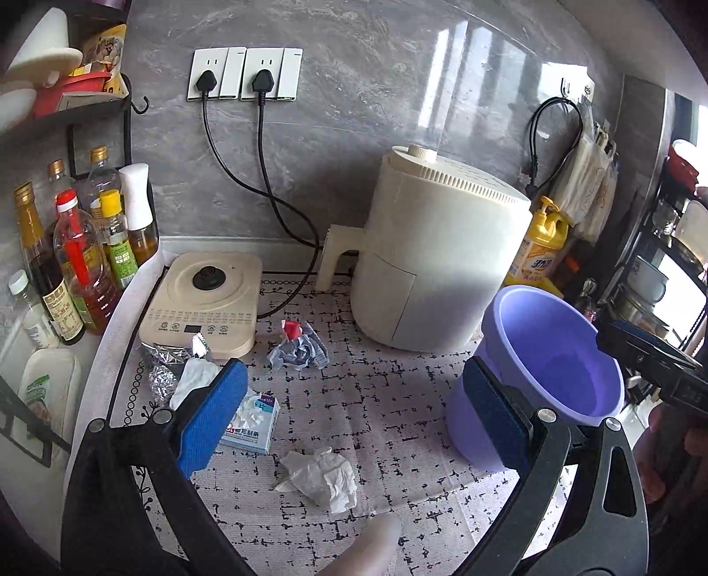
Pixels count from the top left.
Checking: how far is the spot at (x=141, y=237) from my camera right now? Measure in cm. Answer in a sentence.

In this image, the depth of the spot at (x=141, y=237) is roughly 34.6 centimetres.

From the camera's point of view, which is nearer: the spot at (x=340, y=457) or the spot at (x=501, y=442)? Answer in a sentence.

Depth-wise, of the spot at (x=340, y=457) and the spot at (x=501, y=442), the nearer is the spot at (x=501, y=442).

Distance of the purple bin seen at (x=552, y=372) from the lens? Measure in cm. Answer in a sentence.

Looking through the camera, the purple bin seen at (x=552, y=372) is about 28.6 centimetres away.

